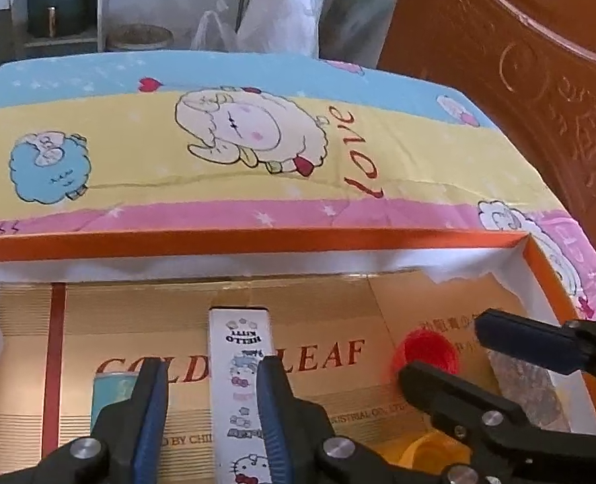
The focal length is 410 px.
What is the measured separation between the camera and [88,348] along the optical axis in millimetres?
140

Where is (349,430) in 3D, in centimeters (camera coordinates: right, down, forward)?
(2.3, 7.2, 14.9)

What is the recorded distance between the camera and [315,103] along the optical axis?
1.106 ft

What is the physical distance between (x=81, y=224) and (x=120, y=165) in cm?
5.3

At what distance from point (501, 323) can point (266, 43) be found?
4.483 ft

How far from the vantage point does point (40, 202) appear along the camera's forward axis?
190 mm

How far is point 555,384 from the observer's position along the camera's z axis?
168 mm

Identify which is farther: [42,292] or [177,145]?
[177,145]

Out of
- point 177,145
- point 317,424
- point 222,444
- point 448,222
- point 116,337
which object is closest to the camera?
point 317,424

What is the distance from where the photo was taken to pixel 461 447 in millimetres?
142

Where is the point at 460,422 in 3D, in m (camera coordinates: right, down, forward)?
(0.055, 0.056, 0.118)

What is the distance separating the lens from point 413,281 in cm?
21.4

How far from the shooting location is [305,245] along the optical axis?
0.180m

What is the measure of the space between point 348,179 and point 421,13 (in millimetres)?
778

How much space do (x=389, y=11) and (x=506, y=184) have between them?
1190 millimetres

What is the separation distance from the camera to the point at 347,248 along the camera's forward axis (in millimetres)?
190

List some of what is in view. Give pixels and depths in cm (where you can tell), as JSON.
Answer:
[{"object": "orange-rimmed tray", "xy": [240, 245], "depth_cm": 16.9}, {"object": "white Hello Kitty box", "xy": [238, 331], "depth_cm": 15.6}, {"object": "teal can", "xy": [112, 395]}, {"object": "cartoon tablecloth", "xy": [220, 170], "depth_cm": 24.3}]

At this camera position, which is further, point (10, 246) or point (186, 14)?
point (186, 14)
